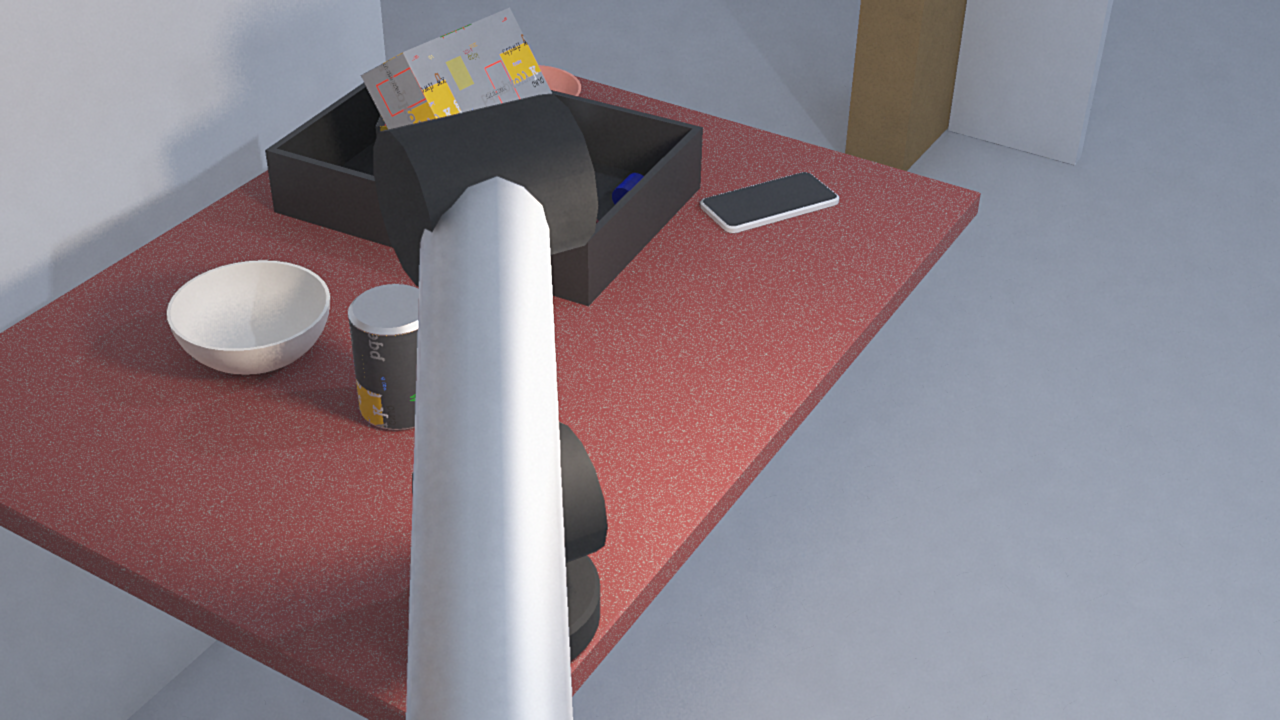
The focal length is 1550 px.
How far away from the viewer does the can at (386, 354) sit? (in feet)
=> 4.3
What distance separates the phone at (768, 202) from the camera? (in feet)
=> 5.5
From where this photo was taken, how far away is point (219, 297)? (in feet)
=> 4.8
